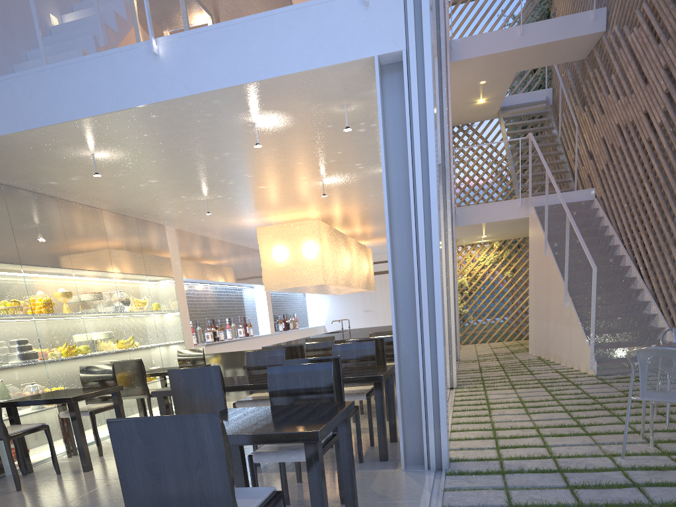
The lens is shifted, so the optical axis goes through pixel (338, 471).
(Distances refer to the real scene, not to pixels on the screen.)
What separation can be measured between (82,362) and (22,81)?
1317mm

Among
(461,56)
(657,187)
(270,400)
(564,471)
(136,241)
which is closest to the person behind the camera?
(270,400)

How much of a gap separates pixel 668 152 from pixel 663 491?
3186mm

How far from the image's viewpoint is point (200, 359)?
11.8 ft

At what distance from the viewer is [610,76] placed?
4.45m

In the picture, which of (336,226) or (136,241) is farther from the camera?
(336,226)

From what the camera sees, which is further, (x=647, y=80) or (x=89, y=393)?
(x=647, y=80)

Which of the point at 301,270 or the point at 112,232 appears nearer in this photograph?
the point at 112,232

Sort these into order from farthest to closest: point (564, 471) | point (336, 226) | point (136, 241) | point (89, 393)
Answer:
1. point (336, 226)
2. point (136, 241)
3. point (89, 393)
4. point (564, 471)

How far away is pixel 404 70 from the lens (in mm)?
1531

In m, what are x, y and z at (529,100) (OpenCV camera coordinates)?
(2.15, -4.17, 6.10)

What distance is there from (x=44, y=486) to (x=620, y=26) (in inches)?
208

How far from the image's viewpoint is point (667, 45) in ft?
11.2

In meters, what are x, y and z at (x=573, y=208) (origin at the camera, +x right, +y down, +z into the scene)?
(2.07, -2.32, 4.78)

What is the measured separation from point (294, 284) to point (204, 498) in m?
3.22

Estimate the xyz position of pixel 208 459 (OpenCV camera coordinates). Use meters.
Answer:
(-0.20, -0.02, 0.83)

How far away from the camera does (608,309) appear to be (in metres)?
3.84

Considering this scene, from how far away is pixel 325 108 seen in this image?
1889 millimetres

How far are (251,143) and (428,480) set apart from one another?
155cm

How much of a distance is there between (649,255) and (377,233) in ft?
7.53

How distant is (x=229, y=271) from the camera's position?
15.3ft

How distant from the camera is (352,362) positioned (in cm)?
239

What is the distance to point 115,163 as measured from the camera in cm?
226
